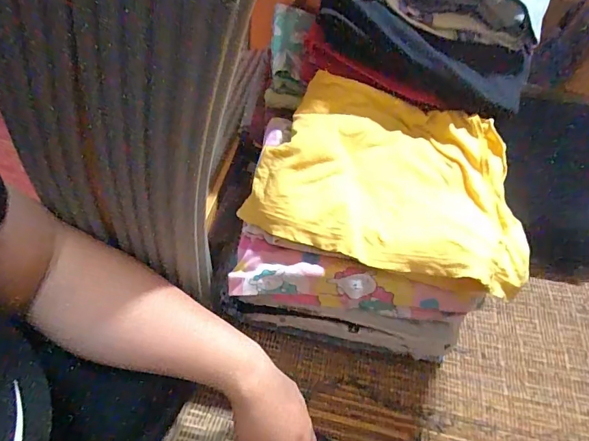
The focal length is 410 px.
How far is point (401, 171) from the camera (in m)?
0.386
